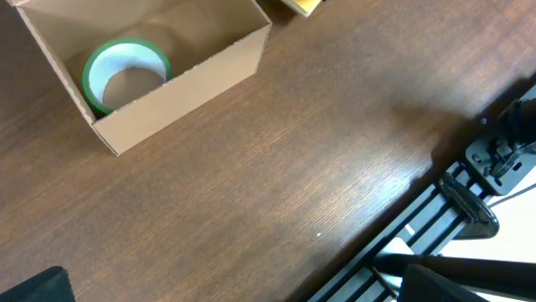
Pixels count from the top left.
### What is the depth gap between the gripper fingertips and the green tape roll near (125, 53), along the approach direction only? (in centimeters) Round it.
roughly 31cm

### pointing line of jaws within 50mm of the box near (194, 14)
no

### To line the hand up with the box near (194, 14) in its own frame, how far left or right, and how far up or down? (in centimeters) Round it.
6cm left / 5cm up

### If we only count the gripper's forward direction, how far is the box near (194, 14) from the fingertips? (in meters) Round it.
roughly 0.39m

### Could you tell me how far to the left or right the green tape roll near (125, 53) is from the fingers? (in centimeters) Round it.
13cm left

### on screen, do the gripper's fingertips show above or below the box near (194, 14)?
below

